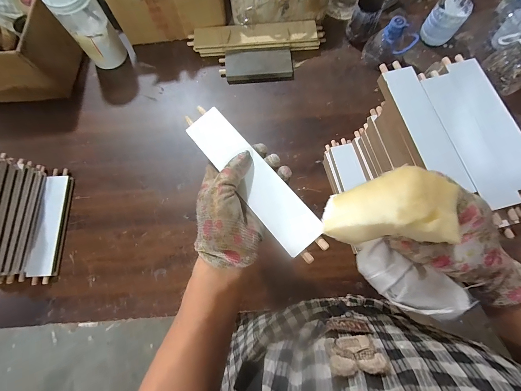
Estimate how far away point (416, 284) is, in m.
0.204
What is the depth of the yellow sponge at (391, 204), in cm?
20.7
